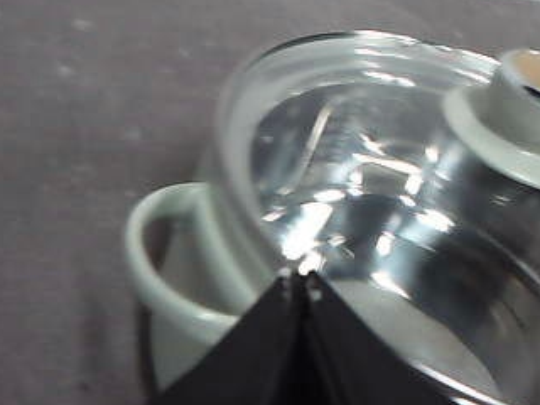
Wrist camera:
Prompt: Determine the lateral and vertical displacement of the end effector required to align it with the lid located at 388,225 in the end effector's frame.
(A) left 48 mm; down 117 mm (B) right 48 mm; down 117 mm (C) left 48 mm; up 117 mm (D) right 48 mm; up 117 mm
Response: B

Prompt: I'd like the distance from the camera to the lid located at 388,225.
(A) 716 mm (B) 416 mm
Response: B

